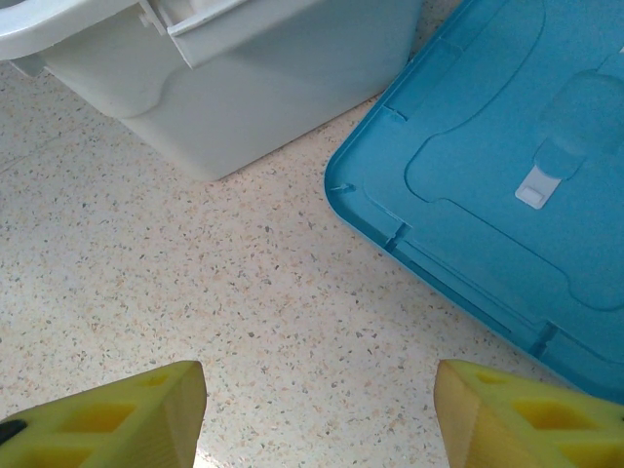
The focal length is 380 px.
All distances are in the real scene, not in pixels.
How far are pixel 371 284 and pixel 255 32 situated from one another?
166 millimetres

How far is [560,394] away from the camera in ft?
0.230

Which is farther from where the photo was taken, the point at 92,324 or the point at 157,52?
the point at 92,324

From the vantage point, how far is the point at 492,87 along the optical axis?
27.8 cm

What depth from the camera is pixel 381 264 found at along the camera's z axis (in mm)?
255

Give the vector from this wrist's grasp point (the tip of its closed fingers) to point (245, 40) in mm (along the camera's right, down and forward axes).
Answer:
(-26, -107, 46)

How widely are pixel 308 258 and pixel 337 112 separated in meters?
0.113

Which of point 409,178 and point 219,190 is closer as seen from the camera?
point 409,178

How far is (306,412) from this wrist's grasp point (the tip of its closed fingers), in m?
0.158

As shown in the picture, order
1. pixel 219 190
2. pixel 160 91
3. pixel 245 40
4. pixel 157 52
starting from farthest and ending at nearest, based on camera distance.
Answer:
pixel 219 190
pixel 160 91
pixel 157 52
pixel 245 40

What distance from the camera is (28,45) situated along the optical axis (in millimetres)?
127

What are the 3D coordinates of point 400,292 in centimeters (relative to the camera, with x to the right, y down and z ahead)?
(5.6, 3.5, 24.8)

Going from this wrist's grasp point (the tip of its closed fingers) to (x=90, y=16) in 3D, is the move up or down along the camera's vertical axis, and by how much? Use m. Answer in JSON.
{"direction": "up", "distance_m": 0.110}

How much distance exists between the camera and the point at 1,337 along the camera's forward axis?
0.912ft

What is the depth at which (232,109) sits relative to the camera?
8.76 inches

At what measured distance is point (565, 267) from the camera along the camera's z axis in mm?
232

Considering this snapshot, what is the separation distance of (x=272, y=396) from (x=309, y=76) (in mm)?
198

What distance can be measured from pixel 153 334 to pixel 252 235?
9.7cm

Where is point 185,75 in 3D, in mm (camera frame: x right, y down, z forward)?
(-62, -78, 183)

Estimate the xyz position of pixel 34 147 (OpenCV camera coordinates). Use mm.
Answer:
(-244, -79, 330)

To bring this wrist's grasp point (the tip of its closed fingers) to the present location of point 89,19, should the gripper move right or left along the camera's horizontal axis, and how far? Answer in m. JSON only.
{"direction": "left", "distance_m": 0.078}

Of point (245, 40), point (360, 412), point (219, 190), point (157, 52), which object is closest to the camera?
point (245, 40)

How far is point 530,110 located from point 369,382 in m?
0.218

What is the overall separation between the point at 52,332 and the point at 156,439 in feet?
0.868

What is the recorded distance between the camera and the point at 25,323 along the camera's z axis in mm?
279

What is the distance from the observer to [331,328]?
0.811 ft

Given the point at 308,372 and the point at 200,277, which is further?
the point at 200,277
